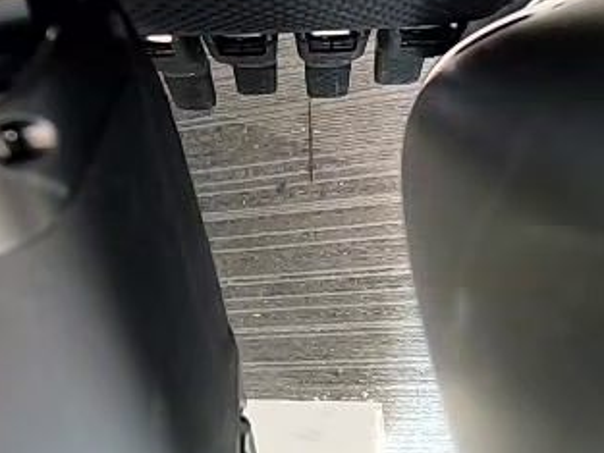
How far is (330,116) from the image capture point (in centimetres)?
63.0

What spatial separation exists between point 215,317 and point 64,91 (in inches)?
1.37

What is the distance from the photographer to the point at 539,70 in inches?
5.45

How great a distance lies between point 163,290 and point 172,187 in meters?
0.012

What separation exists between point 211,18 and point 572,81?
0.186ft

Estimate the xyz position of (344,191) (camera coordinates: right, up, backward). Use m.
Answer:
(0.046, 0.039, -0.652)

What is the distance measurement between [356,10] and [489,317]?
3.35 inches

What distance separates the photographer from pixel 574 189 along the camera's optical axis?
12.1cm

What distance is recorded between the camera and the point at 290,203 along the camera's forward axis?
670 mm

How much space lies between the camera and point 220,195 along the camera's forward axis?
2.247ft

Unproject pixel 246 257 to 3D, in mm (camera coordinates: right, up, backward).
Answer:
(-69, -37, -702)

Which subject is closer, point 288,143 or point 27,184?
point 27,184

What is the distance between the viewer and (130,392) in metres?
0.051

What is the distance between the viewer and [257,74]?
133 millimetres

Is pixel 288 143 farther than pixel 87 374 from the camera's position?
Yes

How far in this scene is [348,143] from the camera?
2.082ft

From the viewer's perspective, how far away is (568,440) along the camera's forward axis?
0.407 ft

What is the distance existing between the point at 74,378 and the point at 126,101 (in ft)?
0.082

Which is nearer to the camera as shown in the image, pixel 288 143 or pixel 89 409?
pixel 89 409

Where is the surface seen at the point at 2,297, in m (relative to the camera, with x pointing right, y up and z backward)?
(-0.022, -0.005, -0.042)

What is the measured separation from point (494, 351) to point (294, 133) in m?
0.522
